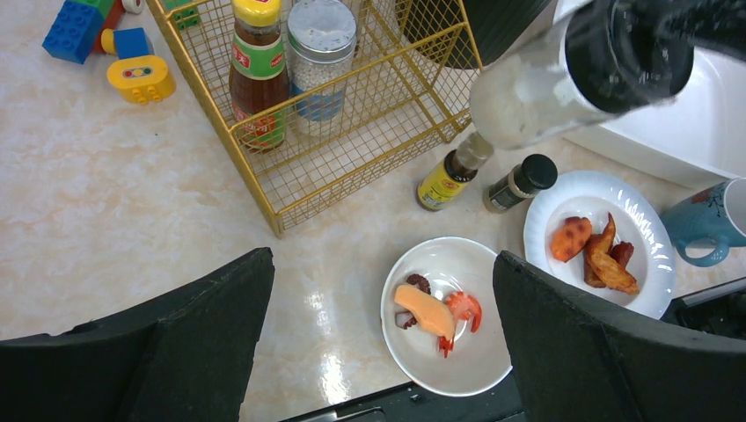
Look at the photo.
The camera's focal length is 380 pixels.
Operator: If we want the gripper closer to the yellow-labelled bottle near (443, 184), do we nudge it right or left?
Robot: Right
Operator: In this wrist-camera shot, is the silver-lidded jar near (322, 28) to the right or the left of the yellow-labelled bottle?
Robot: Left
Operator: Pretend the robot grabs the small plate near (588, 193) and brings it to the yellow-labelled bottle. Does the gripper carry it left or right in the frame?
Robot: Left
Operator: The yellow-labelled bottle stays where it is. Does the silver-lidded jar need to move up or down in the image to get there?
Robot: Down
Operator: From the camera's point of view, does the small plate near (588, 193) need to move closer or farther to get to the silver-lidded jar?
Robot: Closer
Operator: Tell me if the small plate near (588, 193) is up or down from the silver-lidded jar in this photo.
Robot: Down
